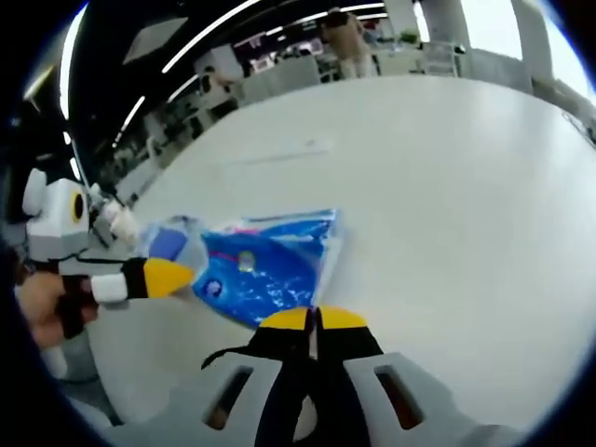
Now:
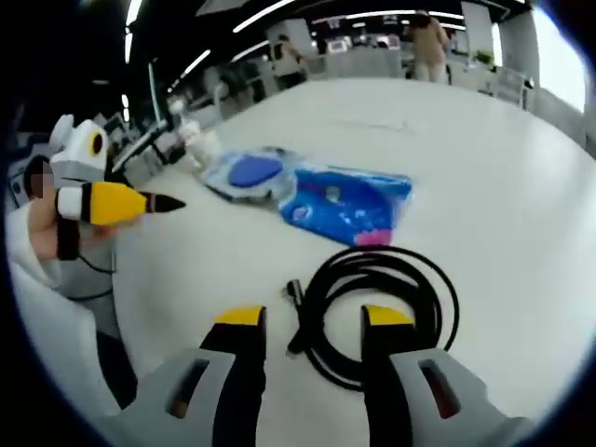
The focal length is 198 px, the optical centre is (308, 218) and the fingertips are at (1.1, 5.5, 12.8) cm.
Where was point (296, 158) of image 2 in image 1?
[200, 226]
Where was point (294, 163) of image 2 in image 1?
[199, 231]
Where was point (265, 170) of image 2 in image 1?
[175, 245]
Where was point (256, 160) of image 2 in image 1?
[167, 234]
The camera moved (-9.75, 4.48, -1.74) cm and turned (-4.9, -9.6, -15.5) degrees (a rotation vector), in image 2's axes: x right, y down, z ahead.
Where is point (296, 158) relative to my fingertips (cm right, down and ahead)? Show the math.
Same point in image 1: (200, 226)
Lens distortion: too large to triangulate
Depth ≈ 29.8 cm
Right of the camera ≈ -1.9 cm
Down from the camera ≈ -9.2 cm
Offset = (right, down, depth) - fingertips = (-1.9, -9.2, 29.8) - (1.1, 5.5, 12.8) = (-3.0, -14.7, 17.0) cm
Between the fingers? no
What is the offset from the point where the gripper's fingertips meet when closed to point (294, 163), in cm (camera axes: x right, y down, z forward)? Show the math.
Same point in image 1: (199, 231)
Lens distortion: too large to triangulate
Depth ≈ 28.6 cm
Right of the camera ≈ -2.0 cm
Down from the camera ≈ -8.1 cm
Offset = (right, down, depth) - fingertips = (-2.0, -8.1, 28.6) - (1.1, 5.5, 12.8) = (-3.1, -13.6, 15.8) cm
Between the fingers? no
